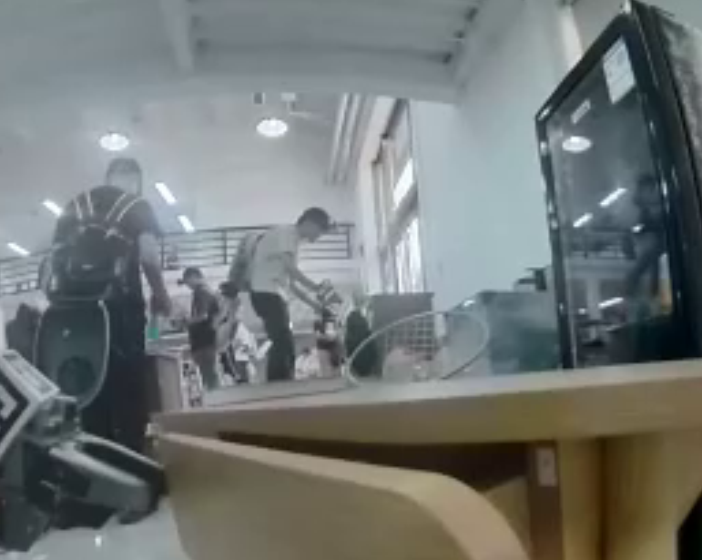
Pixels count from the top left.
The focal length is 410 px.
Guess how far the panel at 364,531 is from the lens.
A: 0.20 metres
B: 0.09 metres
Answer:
B
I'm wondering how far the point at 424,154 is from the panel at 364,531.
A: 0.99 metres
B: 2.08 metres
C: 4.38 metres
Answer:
C
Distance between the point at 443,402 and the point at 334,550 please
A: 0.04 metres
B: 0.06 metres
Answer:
B
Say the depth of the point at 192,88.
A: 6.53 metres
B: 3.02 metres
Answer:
B
